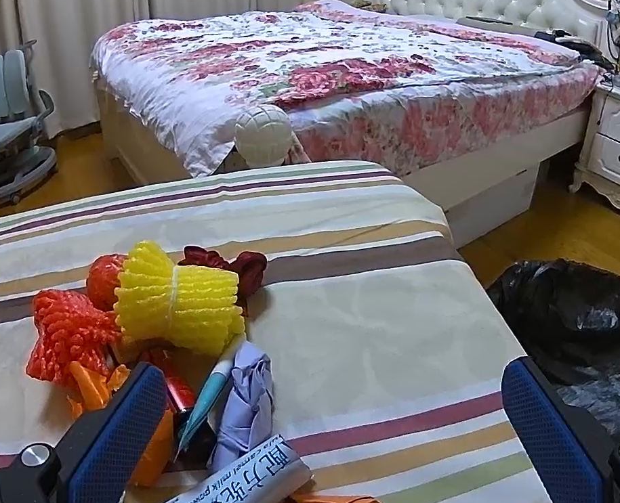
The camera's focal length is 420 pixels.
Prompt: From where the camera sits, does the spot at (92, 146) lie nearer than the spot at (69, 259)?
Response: no

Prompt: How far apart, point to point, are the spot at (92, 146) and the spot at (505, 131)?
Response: From the spot at (92, 146) to the spot at (505, 131) it is 234.0 centimetres.

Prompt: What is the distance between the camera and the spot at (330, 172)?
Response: In this image, the depth of the spot at (330, 172) is roughly 44.9 centimetres.

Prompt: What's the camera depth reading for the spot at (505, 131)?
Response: Relative to the camera, the spot at (505, 131) sits at a depth of 110.8 centimetres.

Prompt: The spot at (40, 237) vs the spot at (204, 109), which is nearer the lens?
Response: Comparing the spot at (40, 237) with the spot at (204, 109), the nearer to the camera is the spot at (40, 237).

